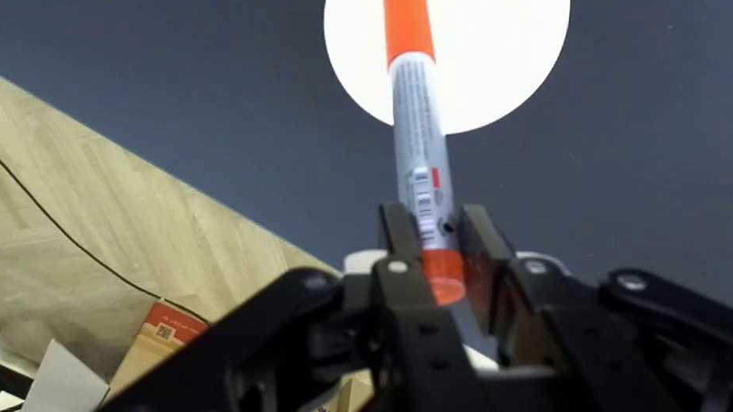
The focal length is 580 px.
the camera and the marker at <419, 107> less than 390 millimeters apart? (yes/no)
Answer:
yes
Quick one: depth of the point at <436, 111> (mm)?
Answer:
192 millimeters, roughly.
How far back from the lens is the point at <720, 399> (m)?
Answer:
Estimated at 0.108 meters.
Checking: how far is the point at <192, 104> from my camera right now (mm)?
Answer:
Around 360 millimeters.
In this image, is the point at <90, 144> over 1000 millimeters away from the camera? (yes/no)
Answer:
yes
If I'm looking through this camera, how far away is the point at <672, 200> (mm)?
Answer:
Its depth is about 374 millimeters.
